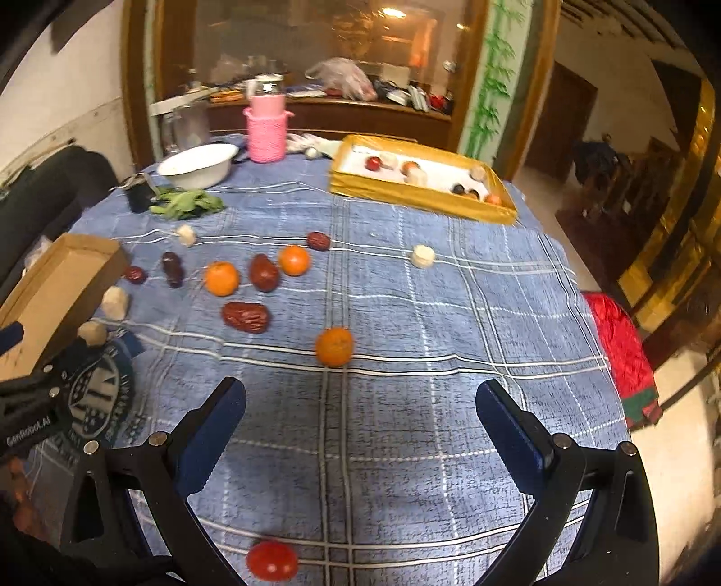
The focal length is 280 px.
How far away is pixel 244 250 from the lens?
0.298m

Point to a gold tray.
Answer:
(421, 180)

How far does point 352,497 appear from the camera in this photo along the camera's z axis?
14.8 cm

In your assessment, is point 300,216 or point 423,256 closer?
point 423,256

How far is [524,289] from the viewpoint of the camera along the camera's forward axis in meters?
0.310

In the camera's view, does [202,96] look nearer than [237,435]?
No

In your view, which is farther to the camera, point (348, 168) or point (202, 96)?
point (202, 96)

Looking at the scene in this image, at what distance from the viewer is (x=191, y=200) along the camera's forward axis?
0.313 m

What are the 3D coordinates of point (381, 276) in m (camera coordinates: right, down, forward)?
(0.025, -0.026, 0.295)

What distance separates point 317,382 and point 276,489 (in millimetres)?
89

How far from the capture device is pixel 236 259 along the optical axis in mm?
288

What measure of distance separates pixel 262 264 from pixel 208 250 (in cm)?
9.8

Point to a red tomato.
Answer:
[272, 559]

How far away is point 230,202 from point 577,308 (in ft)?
1.683

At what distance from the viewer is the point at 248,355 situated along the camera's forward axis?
21.4cm

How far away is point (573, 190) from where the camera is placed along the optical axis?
2712mm

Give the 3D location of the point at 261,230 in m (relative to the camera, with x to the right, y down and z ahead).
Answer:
(-0.124, -0.089, 0.329)

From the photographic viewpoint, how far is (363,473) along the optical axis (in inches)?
6.36

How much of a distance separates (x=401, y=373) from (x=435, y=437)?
0.060 metres
